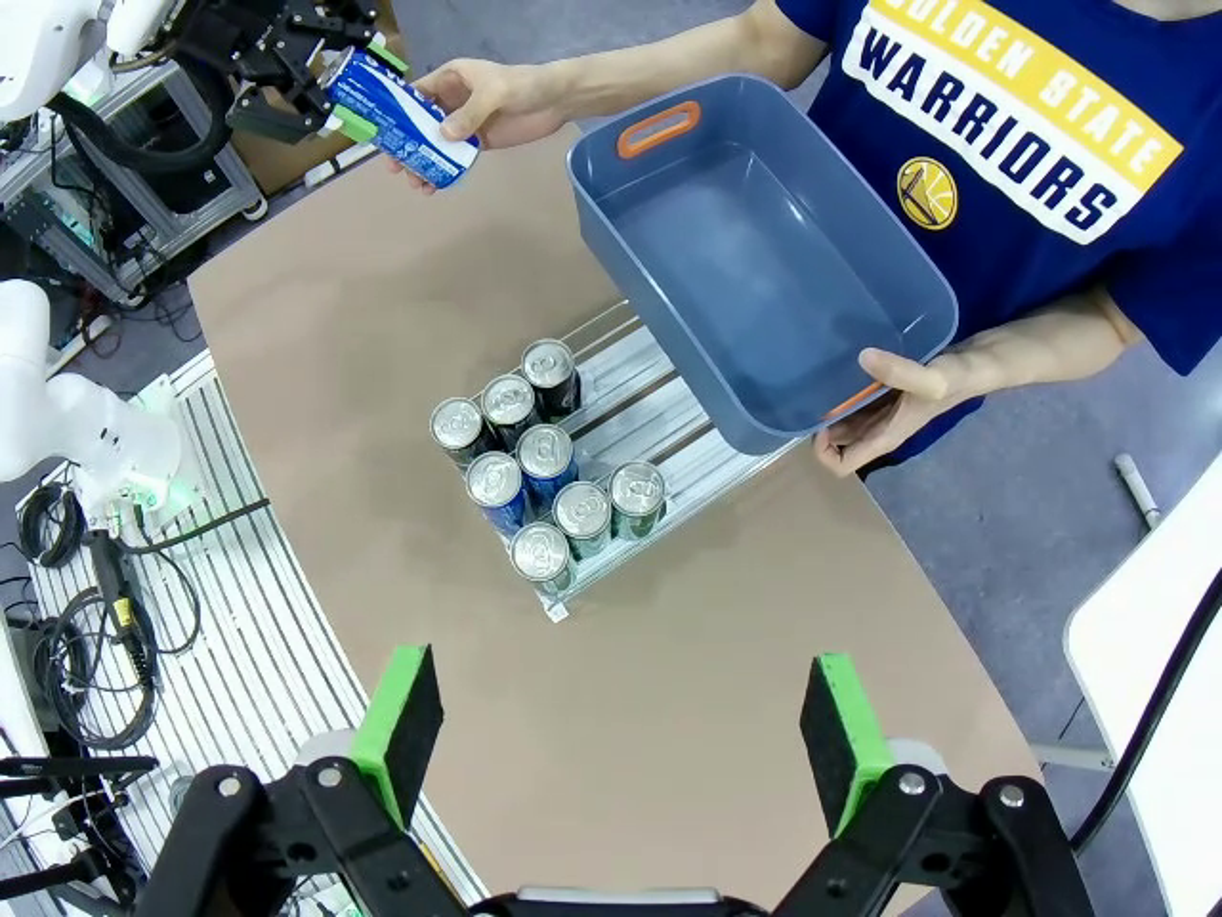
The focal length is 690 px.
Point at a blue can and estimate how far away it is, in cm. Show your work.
Pixel: (545, 447)
Endpoints: (537, 427), (558, 491)
Apparent size = √((558 - 537)² + (491 - 427)²) = 67 px
True size ≈ 6.1 cm
Depth = focal length × true size / apparent size = 690 × 6.1 / 67 = 62.8 cm
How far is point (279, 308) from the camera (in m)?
0.826
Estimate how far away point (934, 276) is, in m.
0.474
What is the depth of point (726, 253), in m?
0.562
